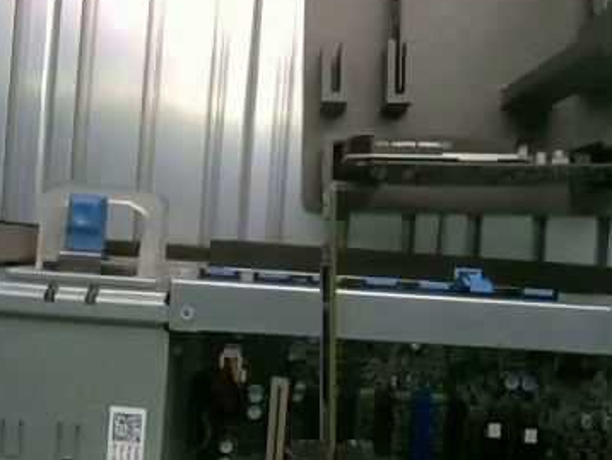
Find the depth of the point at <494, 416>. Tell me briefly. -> The point at <494, 416> lies at roughly 38.2 centimetres from the camera.
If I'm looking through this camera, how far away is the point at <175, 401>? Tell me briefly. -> Looking through the camera, the point at <175, 401> is about 25.6 centimetres away.
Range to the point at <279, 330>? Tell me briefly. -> The depth of the point at <279, 330> is 23.1 centimetres.
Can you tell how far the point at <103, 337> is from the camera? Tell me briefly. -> From the viewpoint of this photo, the point at <103, 337> is 23.2 centimetres away.
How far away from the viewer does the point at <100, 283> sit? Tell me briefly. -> The distance between the lens and the point at <100, 283> is 23.2 centimetres.
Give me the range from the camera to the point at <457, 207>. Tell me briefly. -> The point at <457, 207> appears at a camera distance of 40.5 centimetres.
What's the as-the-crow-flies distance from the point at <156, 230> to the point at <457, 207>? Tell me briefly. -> From the point at <156, 230> to the point at <457, 207> it is 20.6 centimetres.
